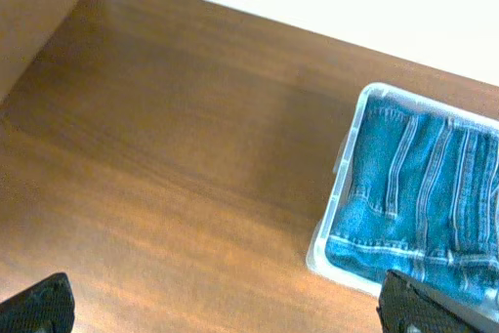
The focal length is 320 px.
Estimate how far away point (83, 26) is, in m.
0.65
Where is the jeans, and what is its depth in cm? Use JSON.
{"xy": [414, 225], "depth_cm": 38.3}
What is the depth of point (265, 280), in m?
0.47
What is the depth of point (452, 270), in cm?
36.1
